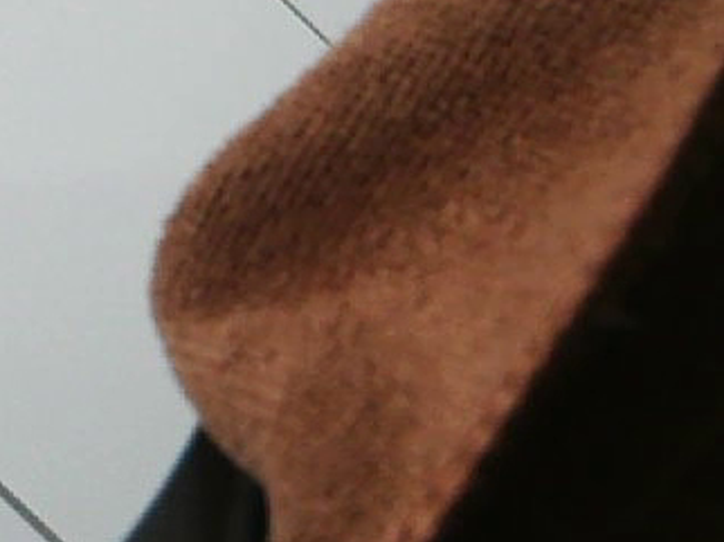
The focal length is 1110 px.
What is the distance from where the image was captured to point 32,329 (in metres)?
0.540

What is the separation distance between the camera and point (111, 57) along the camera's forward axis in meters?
0.540

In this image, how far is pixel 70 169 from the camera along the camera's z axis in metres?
0.539

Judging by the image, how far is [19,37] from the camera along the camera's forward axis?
1.751 ft

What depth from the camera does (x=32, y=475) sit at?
1.778 ft

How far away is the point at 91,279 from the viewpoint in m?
0.543

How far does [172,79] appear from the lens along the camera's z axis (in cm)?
54.5

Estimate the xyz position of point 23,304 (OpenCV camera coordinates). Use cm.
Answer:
(-16.6, 1.7, 53.9)

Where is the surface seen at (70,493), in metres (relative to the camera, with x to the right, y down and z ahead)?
(-0.142, 0.108, 0.545)

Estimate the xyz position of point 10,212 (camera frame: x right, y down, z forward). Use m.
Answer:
(-0.173, -0.028, 0.536)

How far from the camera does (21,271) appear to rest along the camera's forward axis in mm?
538

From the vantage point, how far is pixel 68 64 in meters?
0.537
